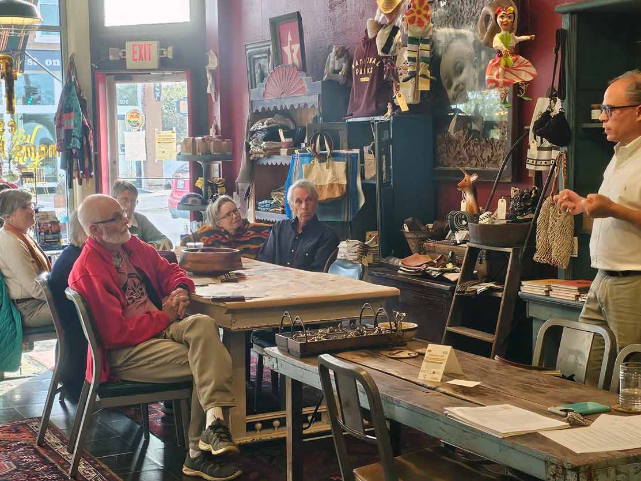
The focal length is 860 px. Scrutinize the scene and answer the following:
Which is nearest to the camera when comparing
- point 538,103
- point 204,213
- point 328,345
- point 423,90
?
point 328,345

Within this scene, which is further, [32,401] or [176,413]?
[32,401]

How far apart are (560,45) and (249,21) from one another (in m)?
5.37

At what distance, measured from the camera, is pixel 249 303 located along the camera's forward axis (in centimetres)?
423

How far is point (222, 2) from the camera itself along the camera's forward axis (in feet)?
32.2

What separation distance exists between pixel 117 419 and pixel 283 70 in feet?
12.3

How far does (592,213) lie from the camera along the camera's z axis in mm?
3347

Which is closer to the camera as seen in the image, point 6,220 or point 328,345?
point 328,345

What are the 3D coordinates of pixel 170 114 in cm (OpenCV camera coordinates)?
(-179, -150, 1032)

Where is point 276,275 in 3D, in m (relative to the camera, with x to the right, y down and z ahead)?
(-0.27, 0.21, 5.23)

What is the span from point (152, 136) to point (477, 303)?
609cm

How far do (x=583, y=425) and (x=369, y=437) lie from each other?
644mm

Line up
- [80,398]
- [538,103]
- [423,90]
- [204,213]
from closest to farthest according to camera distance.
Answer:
[80,398], [538,103], [423,90], [204,213]

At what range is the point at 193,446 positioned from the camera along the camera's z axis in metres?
4.23

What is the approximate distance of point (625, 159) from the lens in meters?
3.58

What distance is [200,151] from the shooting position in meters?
8.91

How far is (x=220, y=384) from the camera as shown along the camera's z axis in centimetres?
411

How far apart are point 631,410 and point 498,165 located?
3280 mm

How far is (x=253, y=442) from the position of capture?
4504 mm

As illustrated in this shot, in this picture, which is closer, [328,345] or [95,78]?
[328,345]

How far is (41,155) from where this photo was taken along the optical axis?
10.1m

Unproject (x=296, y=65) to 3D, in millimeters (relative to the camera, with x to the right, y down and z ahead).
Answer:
(-224, -1619, 8010)

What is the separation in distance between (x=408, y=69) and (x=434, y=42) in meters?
0.37
